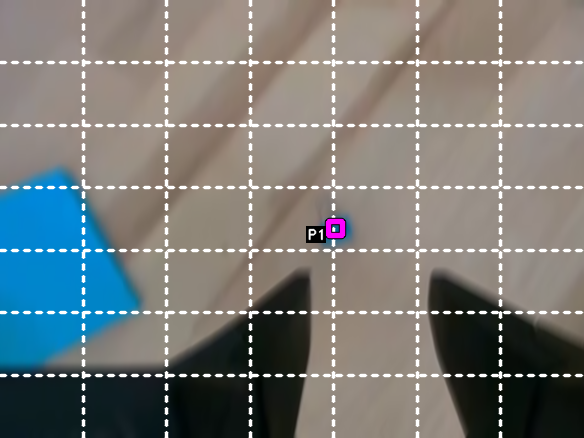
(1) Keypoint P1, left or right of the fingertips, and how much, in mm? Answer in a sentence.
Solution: Centering the tool tip on keypoint P1 calls for a sideways translation of 8 mm to the left.
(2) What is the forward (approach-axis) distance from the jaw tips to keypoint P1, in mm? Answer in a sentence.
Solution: Looking down the gripper's axis, the fingertips are behind keypoint P1 by 89 mm.
